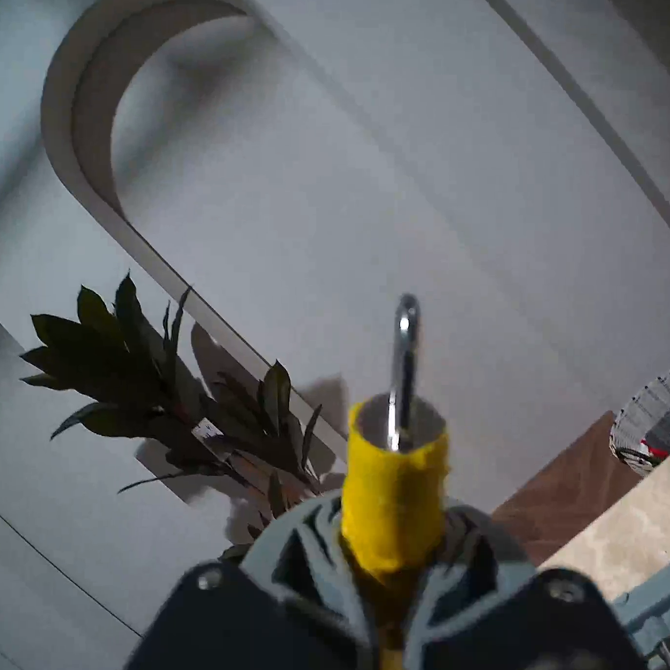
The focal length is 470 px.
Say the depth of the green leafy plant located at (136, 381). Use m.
1.21

